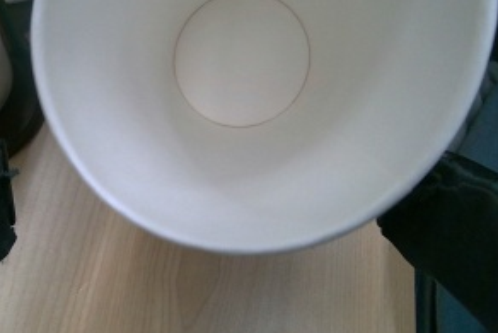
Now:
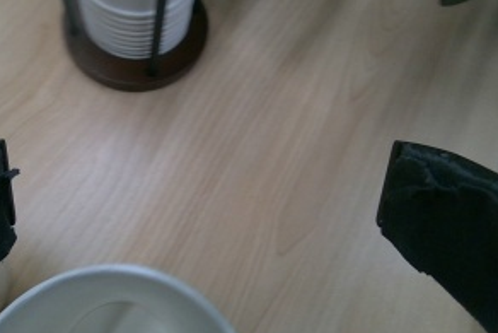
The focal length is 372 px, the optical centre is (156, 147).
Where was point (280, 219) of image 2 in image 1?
[178, 285]
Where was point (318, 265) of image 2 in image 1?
[230, 325]
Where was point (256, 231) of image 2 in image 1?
[154, 310]
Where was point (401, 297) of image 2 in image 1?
[324, 329]
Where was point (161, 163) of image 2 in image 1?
[20, 263]
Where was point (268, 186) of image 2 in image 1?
[156, 249]
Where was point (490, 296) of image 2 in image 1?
on the gripper
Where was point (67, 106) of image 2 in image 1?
out of view
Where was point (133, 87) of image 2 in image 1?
out of view
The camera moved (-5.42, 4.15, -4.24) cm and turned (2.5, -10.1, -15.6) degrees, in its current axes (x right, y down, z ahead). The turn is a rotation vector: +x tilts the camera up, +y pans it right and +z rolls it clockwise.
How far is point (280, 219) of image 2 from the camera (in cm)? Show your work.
Match in image 1: (178, 285)
Lens distortion: small
With the camera's turn undone = (178, 285) rotated by (-2.5, 10.1, 15.6) degrees = (203, 316)
Shift in y = 316 - 219 = 97 px
Pixels from centre = 316 - 147 = 169 px
Depth = (focal length · move down - pixels from centre · move ahead) / shift = (372 · 4.15 - 169 · (-4.24)) / 97 = (1543.8 - (-716.56)) / 97 = 2260.36 / 97 = 23.3 cm
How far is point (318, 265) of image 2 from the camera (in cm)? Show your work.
Match in image 1: (230, 325)
Lens distortion: small
With the camera's turn undone = (230, 325) rotated by (-2.5, 10.1, 15.6) degrees = (246, 377)
Shift in y = 377 - 265 = 112 px
Pixels from centre = 377 - 147 = 230 px
Depth = (focal length · move down - pixels from centre · move ahead) / shift = (372 · 4.15 - 230 · (-4.24)) / 112 = (1543.8 - (-975.2)) / 112 = 2519 / 112 = 22.5 cm
